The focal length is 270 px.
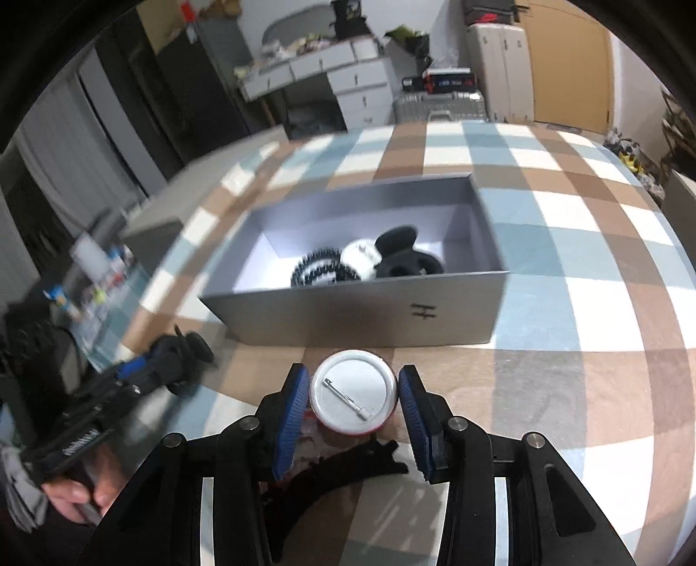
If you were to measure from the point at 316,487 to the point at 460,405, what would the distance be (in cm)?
9.4

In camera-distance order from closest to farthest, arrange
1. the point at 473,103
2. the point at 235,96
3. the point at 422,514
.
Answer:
1. the point at 422,514
2. the point at 473,103
3. the point at 235,96

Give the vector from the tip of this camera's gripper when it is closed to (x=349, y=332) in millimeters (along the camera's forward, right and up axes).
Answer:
(30, -5, 18)

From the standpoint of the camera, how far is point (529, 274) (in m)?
0.171

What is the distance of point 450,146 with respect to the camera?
0.329 meters

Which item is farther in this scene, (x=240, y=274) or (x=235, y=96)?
(x=235, y=96)

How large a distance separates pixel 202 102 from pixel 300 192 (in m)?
1.934

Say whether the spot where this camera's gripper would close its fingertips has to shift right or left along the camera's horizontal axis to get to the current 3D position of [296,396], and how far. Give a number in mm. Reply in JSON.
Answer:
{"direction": "left", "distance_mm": 23}

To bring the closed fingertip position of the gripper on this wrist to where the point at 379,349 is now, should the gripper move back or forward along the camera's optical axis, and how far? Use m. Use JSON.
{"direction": "forward", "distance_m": 0.042}

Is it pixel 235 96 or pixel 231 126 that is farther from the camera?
pixel 231 126

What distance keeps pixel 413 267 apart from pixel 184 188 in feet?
1.864

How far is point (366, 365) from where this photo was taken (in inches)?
4.75

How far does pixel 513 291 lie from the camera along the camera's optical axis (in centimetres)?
16.7

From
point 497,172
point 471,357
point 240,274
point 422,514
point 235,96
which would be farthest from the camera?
point 235,96

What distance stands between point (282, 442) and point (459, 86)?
4.745ft

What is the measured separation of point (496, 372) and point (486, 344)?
0.020 metres

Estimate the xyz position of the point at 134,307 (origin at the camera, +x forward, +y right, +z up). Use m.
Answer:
(0.618, -0.680, -0.017)

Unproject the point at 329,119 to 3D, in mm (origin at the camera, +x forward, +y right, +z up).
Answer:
(1546, -176, 1271)

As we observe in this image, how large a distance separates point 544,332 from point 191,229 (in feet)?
1.509

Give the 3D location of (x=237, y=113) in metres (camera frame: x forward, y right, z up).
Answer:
(1.395, -0.819, 1.310)

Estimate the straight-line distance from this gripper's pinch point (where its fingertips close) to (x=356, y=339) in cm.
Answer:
3.9

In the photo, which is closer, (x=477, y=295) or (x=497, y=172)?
(x=477, y=295)

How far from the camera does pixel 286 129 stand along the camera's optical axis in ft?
5.377

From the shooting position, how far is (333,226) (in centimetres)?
21.7

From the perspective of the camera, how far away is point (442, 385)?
0.145m

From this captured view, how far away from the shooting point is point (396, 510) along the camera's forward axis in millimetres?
108

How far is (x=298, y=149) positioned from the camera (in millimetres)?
467
